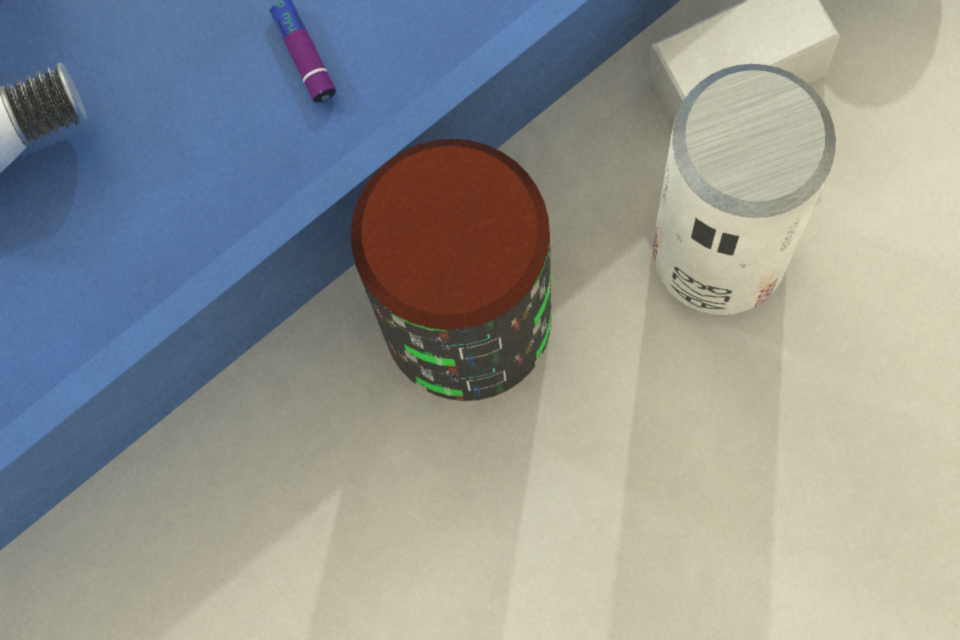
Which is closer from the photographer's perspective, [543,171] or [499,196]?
[499,196]

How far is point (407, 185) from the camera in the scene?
1.950 ft

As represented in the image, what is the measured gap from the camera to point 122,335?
2.082 ft

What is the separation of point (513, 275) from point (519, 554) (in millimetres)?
144

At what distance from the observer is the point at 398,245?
589mm

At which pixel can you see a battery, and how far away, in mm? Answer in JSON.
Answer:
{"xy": [302, 51], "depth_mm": 725}

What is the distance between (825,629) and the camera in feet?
2.206

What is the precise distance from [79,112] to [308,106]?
0.300 ft

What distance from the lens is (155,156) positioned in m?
0.728

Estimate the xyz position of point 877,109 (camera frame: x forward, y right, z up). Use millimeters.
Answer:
(723, 160, 85)

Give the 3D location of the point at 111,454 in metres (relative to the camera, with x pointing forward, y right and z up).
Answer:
(0.694, -0.143, -0.052)

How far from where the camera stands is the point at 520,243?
1.928 ft

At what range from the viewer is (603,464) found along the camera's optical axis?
69.2 centimetres

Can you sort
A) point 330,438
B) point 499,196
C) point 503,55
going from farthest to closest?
point 330,438 > point 503,55 > point 499,196

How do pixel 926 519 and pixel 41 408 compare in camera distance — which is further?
pixel 926 519

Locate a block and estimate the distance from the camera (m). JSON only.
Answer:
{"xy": [740, 41], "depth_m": 0.687}

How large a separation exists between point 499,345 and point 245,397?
0.427ft

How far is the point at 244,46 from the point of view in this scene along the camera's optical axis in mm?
738

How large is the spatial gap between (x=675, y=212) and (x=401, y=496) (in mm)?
161
